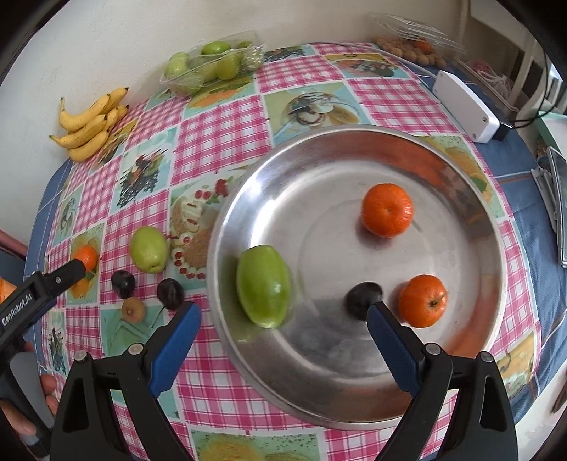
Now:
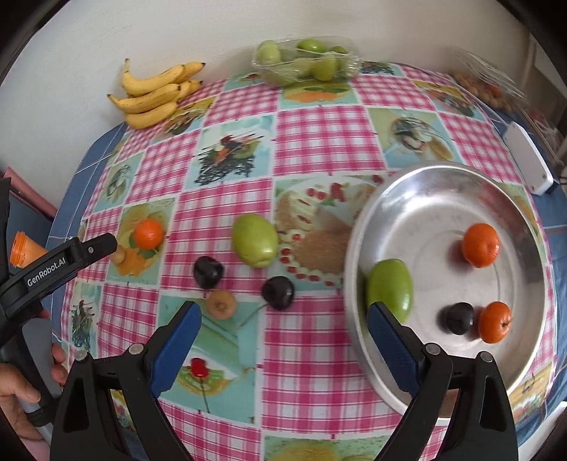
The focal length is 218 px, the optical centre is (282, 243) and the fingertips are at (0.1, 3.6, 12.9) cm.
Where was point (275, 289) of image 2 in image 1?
[168, 291]
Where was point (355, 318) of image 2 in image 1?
[220, 313]
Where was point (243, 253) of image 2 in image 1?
[137, 263]
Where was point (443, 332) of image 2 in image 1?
[348, 320]
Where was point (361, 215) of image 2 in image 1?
[224, 206]
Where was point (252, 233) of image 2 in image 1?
[139, 244]
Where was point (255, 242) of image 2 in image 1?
[141, 251]
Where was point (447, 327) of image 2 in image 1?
[350, 314]
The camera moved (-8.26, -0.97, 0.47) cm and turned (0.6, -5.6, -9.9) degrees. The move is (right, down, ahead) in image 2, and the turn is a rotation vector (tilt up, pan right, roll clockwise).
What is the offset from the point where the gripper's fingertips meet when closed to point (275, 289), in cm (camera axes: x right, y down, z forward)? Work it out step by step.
Same point in image 1: (168, 291)
Lens distortion: too large to triangulate
Depth by eye: about 16.2 cm
Right of the camera = (x - centre x) * depth / focal length = (275 - 282) * 16.2 / 218 = -0.5 cm
Down from the camera = (y - centre y) * depth / focal length = (289 - 243) * 16.2 / 218 = 3.4 cm
From the fingertips = (right, down, depth) - fingertips = (-0.5, 3.4, 16.2) - (0.1, 3.6, 12.9) = (-0.6, -0.2, 3.3) cm
Would closing now pinch that exact spot? no
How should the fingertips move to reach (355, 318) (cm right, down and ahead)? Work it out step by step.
Same point in image 1: (220, 313)
Lens distortion: too large to triangulate
Depth by eye: about 13.0 cm
Right of the camera: about 4.8 cm
Down from the camera: about 4.9 cm
From the fingertips = (right, down, depth) - fingertips = (4.8, 4.9, 13.0) - (0.1, 3.6, 12.9) = (4.7, 1.3, 0.1) cm
Would closing now pinch that exact spot? maybe
